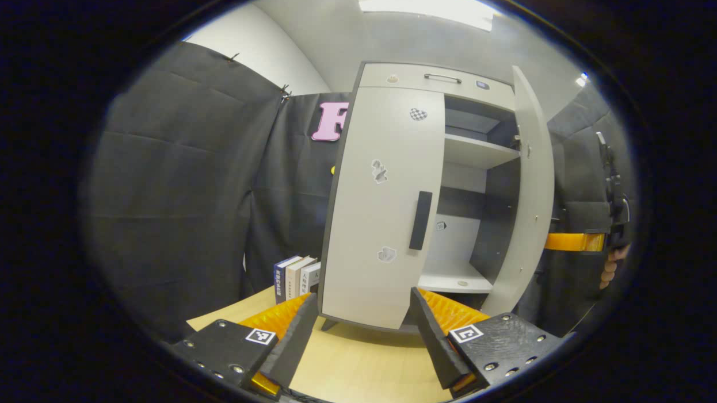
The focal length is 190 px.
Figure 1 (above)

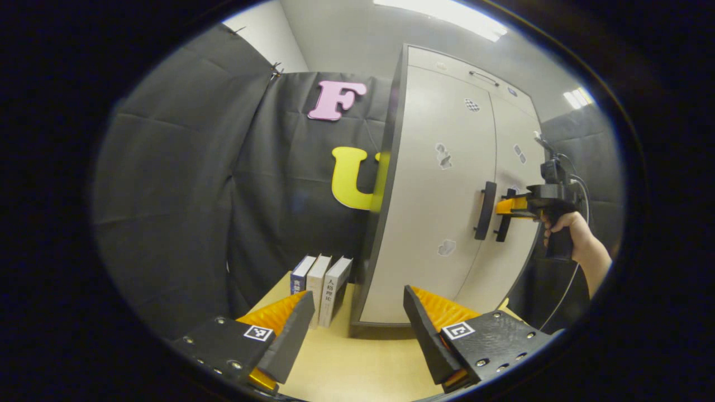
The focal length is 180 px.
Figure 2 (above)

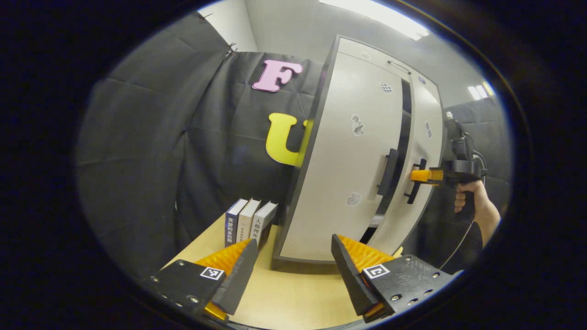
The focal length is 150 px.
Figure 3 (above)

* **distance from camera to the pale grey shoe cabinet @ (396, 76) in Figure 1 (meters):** 0.449
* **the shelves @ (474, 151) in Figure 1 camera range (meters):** 0.483
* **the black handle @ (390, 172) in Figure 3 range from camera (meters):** 0.344
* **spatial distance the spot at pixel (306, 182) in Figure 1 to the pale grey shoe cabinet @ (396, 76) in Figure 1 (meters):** 0.801
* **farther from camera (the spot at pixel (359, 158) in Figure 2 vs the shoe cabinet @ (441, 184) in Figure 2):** spot at pixel (359, 158) in Figure 2
